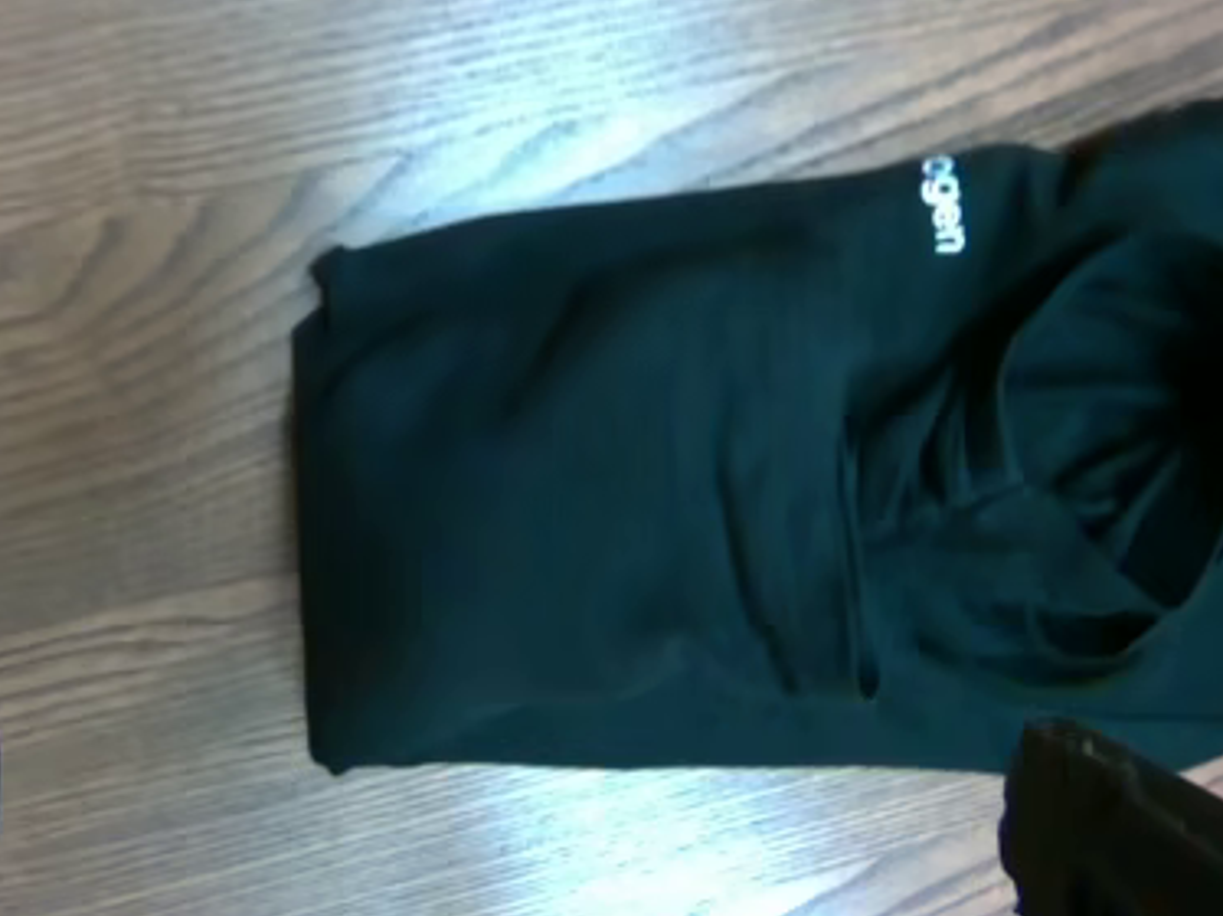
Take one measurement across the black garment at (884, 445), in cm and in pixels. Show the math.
Real size ≈ 20.5 cm
Opposite edges: (871, 173), (901, 765)
Apparent size = sqrt((901 - 871)^2 + (765 - 173)^2) = 593 px
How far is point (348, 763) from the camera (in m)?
0.322
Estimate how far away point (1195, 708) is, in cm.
35.8
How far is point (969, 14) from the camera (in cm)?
35.7
